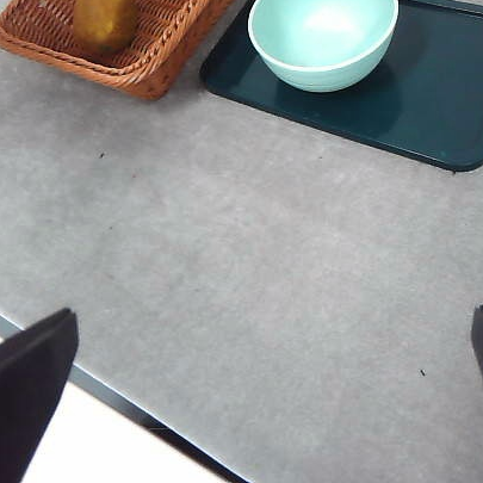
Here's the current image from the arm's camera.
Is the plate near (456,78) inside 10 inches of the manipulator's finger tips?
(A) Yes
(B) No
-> (B)
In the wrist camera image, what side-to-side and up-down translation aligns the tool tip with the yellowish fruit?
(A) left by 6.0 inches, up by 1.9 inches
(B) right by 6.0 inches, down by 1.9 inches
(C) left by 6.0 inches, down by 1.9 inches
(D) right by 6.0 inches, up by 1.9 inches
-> (A)
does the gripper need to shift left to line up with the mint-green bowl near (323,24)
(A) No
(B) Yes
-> (A)
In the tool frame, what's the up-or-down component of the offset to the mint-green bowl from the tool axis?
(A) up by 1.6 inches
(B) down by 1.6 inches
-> (A)
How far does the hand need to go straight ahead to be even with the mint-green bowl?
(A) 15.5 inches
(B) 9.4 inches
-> (A)
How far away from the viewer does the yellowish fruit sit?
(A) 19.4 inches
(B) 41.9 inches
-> (A)
